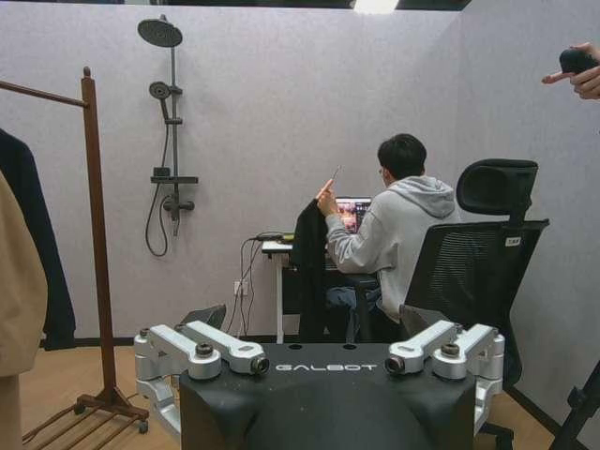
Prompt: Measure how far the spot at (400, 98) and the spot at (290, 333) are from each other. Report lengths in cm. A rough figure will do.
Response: 165

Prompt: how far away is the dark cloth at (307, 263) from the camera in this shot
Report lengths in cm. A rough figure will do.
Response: 153

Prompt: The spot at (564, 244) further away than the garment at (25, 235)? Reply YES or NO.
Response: YES.

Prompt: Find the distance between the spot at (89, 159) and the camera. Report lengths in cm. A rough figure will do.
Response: 151

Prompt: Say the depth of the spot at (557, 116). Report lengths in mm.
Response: 1532

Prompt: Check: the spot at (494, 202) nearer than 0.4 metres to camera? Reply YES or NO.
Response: NO.

